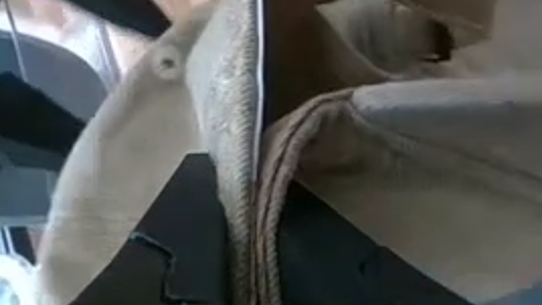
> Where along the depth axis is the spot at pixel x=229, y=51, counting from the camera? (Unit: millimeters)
99mm.
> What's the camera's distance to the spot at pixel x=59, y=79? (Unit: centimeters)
50.6cm.
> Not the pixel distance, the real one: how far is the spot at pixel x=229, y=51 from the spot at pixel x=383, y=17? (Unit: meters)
0.041m.
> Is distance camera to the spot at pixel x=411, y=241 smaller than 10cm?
No.
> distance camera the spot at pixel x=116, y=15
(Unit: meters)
0.197m.
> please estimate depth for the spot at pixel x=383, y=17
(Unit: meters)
0.127m.
